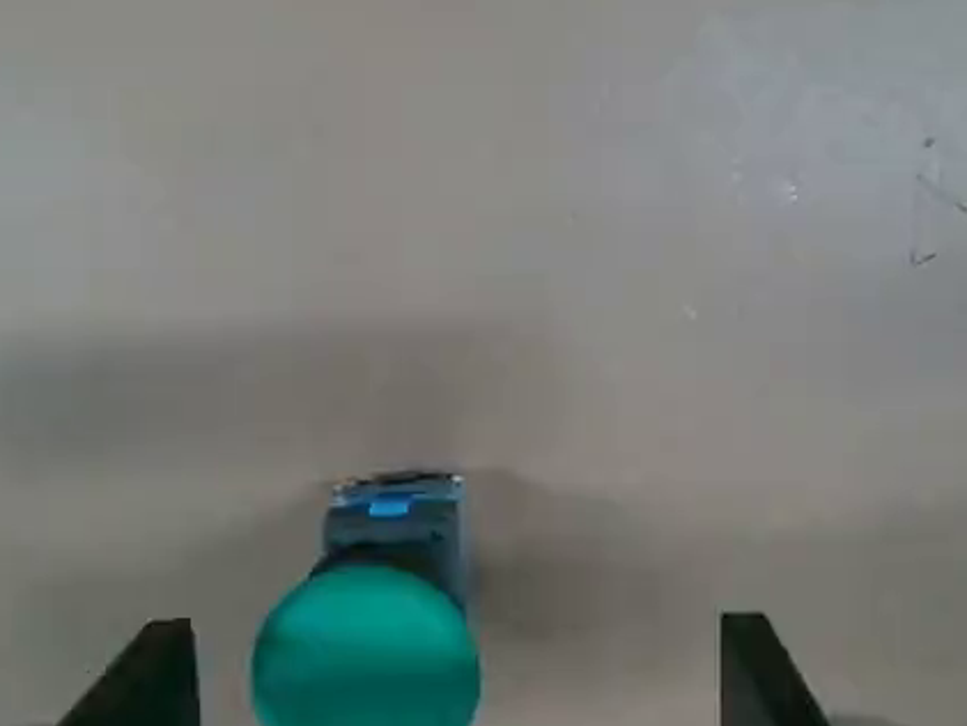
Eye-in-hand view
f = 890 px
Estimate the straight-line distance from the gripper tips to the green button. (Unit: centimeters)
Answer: 1.8 centimetres
